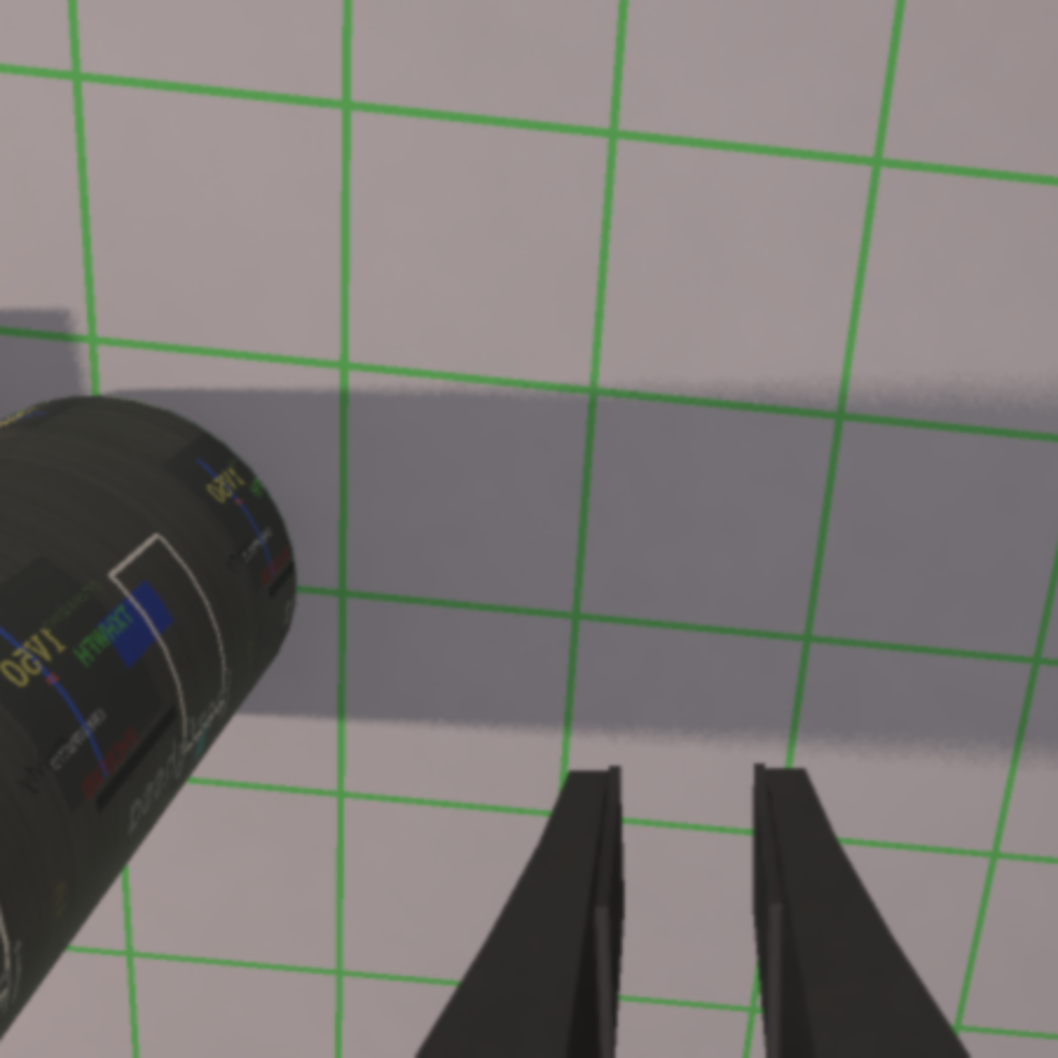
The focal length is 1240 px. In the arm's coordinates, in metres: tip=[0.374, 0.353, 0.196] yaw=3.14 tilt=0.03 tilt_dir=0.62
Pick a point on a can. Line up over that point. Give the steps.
Can: at (85, 668)
Where the gripper would land: (698, 422)
Offset right in the image ≈ -0.079 m
Offset up in the image ≈ -0.011 m
Image right, in the arm's axes = (cos(yaw), sin(yaw)) = (cos(3.14), sin(3.14)) = (-1.000, 0.002)
Image up, in the arm's axes = (-sin(yaw), cos(yaw)) = (-0.002, -1.000)
Move = offset right × image right + offset up × image up = -0.079 × (-1.000, 0.002) + (-0.011) × (-0.002, -1.000) = (0.079, 0.011) m
Target = tip + move = (0.374, 0.353) + (0.079, 0.011) = (0.453, 0.364) m
Length of the move = √(0.079² + 0.011²) = 0.080 m
Lined up to begin with (within 0.02 m)? 0.080 ≥ 0.02, so no
